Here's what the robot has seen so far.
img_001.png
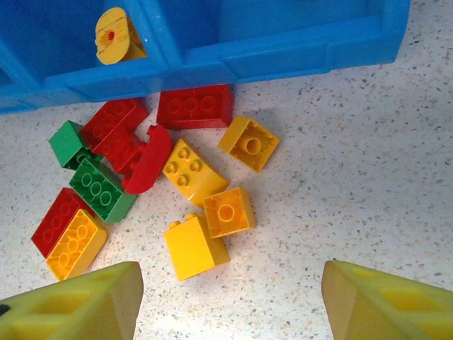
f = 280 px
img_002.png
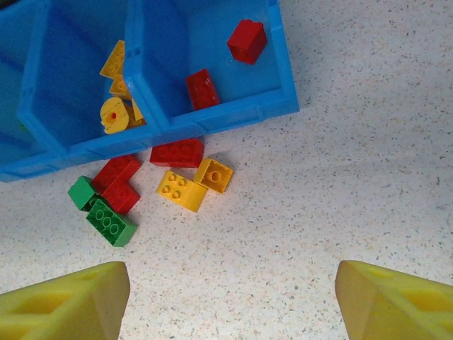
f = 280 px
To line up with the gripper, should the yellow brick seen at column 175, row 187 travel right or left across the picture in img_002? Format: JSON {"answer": "right"}
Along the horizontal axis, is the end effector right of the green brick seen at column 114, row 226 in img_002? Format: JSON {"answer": true}
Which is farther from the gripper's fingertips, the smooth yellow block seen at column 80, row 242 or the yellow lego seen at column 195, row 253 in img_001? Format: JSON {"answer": "smooth yellow block"}
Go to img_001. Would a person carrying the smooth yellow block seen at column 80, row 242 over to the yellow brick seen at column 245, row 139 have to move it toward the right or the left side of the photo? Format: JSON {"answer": "right"}
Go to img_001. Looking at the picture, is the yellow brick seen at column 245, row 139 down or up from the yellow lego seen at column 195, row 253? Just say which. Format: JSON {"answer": "up"}
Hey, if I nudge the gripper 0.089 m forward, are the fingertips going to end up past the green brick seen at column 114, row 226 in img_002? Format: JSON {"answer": false}
